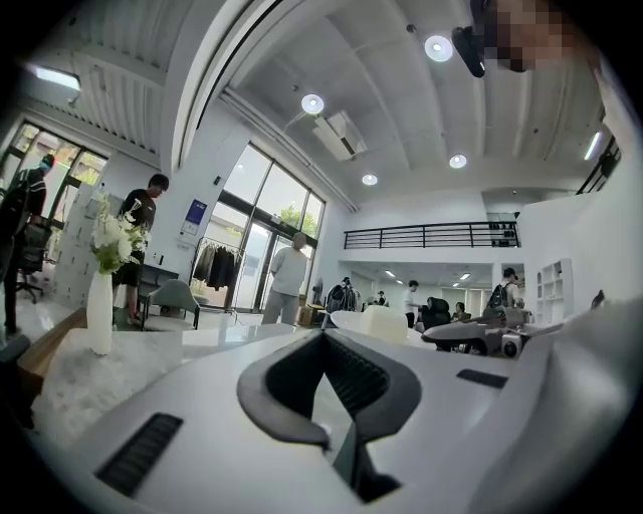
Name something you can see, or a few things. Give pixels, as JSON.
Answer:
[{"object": "tabletop", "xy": [151, 345]}]

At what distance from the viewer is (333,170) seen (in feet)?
17.287

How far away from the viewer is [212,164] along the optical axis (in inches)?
100.82

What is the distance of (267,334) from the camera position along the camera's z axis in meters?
0.787

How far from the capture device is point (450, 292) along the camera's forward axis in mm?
6154

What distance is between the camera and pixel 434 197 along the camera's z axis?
438.9 centimetres

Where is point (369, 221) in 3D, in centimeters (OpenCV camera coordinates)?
(186.3, -136.2, 567.7)

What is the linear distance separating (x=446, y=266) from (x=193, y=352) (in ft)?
18.293

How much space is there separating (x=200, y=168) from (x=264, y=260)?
265.2 centimetres

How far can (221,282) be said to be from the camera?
100.30 inches

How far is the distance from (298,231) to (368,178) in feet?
9.601

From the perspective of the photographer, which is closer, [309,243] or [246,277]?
[246,277]

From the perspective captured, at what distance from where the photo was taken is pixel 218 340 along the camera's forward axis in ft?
1.768

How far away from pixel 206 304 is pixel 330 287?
3.845 m

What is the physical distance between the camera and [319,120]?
3178mm

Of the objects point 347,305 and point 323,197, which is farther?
point 323,197

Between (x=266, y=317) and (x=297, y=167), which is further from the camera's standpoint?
(x=297, y=167)

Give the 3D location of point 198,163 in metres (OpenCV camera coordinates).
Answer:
(-2.529, -1.925, 2.326)
